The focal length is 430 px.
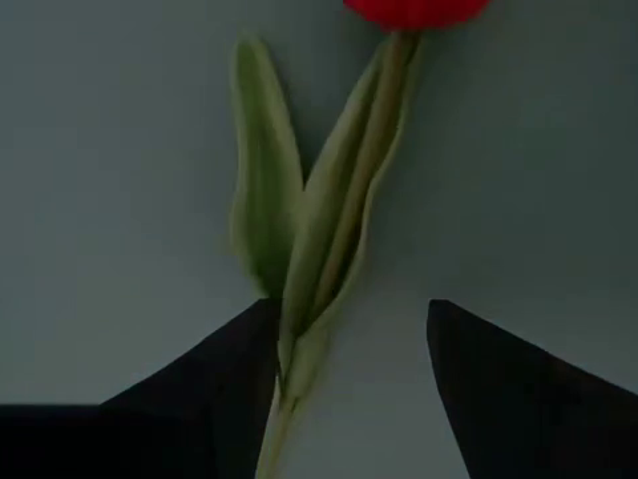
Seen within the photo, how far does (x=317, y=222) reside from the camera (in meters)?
0.098

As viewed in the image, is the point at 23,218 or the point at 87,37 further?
the point at 23,218

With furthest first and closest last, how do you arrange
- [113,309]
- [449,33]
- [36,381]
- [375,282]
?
[36,381] > [113,309] > [375,282] > [449,33]

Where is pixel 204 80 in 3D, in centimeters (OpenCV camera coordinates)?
(-2.7, -3.7, 10.2)

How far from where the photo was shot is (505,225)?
98 millimetres

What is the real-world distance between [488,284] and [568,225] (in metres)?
0.022

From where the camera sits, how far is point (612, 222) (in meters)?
0.093

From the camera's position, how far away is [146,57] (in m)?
0.102

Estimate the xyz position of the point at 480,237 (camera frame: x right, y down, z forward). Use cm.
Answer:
(3.7, 0.0, 10.1)

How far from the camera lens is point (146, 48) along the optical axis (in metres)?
0.102

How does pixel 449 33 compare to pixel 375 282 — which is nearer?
pixel 449 33

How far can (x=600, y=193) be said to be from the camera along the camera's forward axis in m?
0.092

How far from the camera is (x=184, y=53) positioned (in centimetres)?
10.0

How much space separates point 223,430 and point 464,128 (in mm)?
74

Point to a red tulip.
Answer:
[415,11]

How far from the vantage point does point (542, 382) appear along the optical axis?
0.212 ft

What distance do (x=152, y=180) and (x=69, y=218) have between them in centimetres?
3.2

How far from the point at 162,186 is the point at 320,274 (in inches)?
1.91
